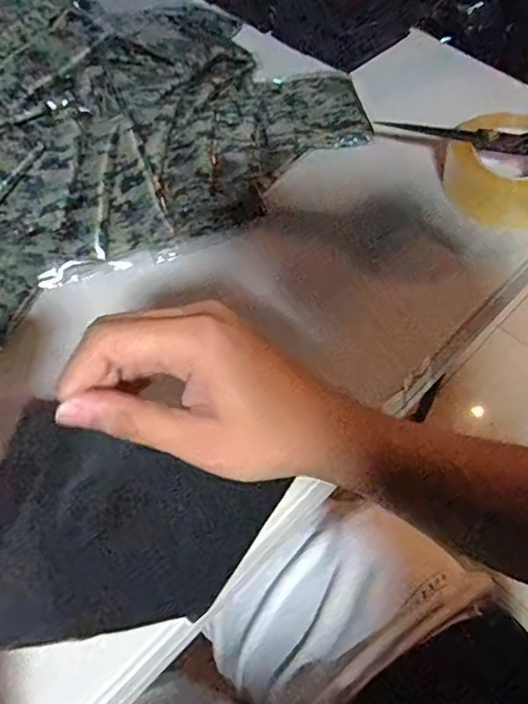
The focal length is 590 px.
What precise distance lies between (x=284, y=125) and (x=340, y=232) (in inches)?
6.30

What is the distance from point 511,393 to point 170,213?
1.082m

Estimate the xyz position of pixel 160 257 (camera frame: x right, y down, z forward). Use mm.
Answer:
(-98, -91, 568)

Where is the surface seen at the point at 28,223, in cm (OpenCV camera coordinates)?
(-21.1, -11.7, 54.2)

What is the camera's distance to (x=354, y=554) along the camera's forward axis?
21.62 inches

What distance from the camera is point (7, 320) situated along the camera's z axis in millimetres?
524

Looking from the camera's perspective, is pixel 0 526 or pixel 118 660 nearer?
pixel 0 526

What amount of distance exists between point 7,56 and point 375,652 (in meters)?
0.622

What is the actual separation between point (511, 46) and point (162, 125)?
0.572 metres

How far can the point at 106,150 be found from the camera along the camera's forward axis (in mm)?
548

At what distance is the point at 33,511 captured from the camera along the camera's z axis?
30.0cm

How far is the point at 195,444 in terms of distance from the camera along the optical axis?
0.273 meters

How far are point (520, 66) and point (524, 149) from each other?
36.4 cm

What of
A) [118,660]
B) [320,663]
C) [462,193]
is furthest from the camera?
[462,193]

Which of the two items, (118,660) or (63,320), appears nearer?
(118,660)

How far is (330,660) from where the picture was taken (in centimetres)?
51.4

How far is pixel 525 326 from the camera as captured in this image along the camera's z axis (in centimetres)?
131.8

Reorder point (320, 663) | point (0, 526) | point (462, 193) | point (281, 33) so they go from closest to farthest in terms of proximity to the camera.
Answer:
point (0, 526), point (320, 663), point (462, 193), point (281, 33)

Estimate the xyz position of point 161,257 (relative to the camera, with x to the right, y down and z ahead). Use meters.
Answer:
(-0.097, -0.091, 0.568)

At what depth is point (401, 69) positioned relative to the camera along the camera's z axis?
0.817 meters

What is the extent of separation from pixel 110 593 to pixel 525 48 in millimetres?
865

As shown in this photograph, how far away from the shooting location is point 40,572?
308 mm

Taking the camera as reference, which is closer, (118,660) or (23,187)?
(118,660)
